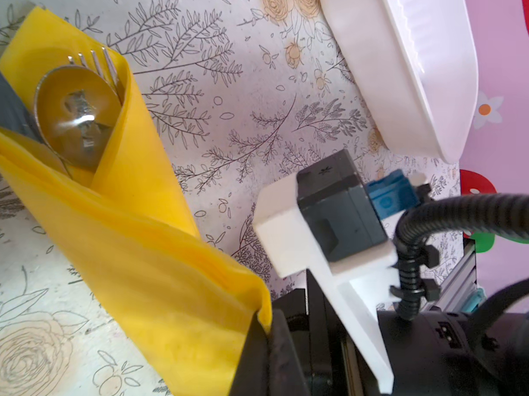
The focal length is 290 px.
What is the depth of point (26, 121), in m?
0.121
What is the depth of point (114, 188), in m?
0.137
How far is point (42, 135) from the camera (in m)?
0.126
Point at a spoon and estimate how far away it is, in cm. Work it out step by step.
Pixel: (75, 99)
Edges: (55, 153), (91, 70)
Apparent span = √((91 − 55)² + (153 − 70)²) = 90 px
Real span ≈ 3.9 cm
Depth = focal length × real span / apparent span = 290 × 3.9 / 90 = 12.6 cm
